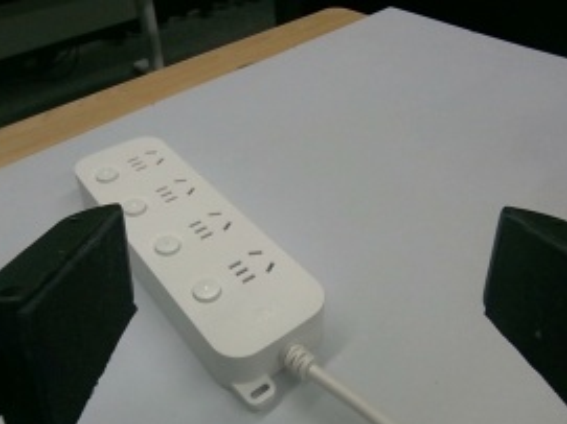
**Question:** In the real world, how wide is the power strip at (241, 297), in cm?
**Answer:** 7.2 cm

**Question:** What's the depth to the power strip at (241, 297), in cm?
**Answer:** 23.5 cm

